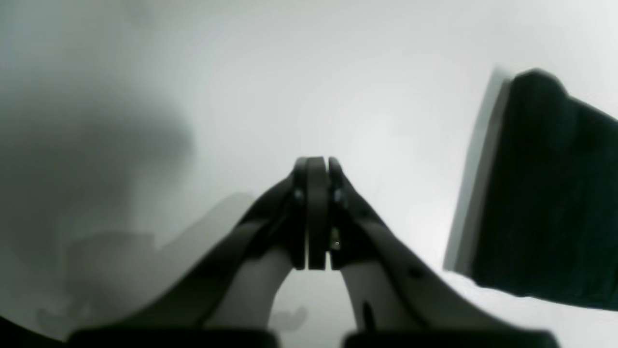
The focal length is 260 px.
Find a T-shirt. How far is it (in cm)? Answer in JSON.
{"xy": [546, 193], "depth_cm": 22.4}
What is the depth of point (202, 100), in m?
0.19
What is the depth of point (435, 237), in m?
0.21
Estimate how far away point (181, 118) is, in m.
0.18
